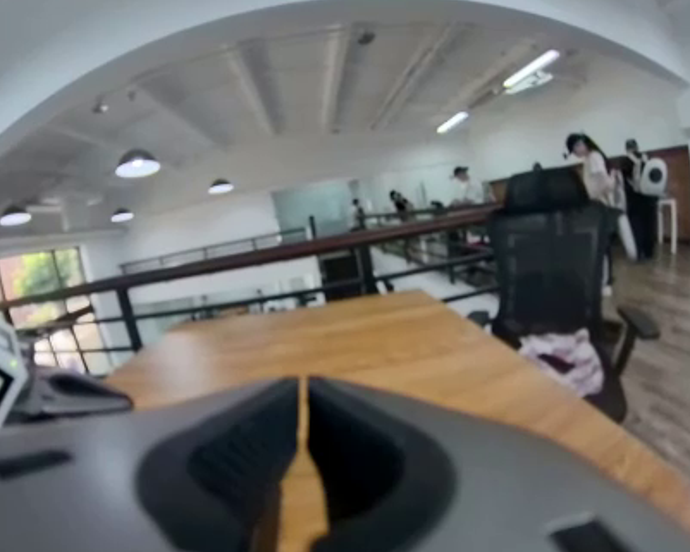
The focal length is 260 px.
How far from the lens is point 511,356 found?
18.93 inches

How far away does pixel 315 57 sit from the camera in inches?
124.09

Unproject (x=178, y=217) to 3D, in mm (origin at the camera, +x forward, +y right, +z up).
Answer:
(5594, -4196, 1439)

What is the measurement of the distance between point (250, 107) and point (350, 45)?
237.7 centimetres

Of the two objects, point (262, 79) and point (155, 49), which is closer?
point (155, 49)

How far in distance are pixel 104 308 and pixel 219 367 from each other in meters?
6.647

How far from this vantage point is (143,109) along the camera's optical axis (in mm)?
2915

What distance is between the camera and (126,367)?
0.572m

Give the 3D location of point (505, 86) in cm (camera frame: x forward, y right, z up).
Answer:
(323.2, 265.1, 288.2)

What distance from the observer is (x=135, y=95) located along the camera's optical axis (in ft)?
7.102

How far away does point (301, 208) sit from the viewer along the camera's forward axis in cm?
616.3

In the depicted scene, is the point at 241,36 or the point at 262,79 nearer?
the point at 241,36

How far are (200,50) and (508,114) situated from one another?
5779 millimetres

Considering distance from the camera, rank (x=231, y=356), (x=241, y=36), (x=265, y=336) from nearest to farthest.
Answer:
(x=231, y=356) < (x=265, y=336) < (x=241, y=36)

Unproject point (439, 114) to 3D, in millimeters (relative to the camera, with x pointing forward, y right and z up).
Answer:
(5532, 2410, 3843)

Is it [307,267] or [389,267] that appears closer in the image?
[389,267]

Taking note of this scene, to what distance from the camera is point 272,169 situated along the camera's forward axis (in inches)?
227.57

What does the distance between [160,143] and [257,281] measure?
372.5 centimetres

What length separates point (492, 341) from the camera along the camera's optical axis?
21.62 inches

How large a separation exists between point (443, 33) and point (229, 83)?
10.953 feet

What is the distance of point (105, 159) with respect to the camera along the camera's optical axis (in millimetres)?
3823

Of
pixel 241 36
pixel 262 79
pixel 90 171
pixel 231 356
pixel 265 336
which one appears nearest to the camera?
pixel 231 356

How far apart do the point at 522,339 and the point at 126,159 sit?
148.68 inches
